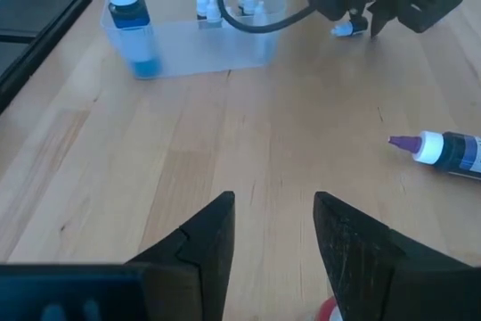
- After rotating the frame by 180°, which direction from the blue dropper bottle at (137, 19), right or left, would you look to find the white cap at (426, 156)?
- left
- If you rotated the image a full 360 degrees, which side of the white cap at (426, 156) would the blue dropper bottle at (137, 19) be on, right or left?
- left
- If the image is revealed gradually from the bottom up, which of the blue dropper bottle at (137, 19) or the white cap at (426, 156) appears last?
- the blue dropper bottle
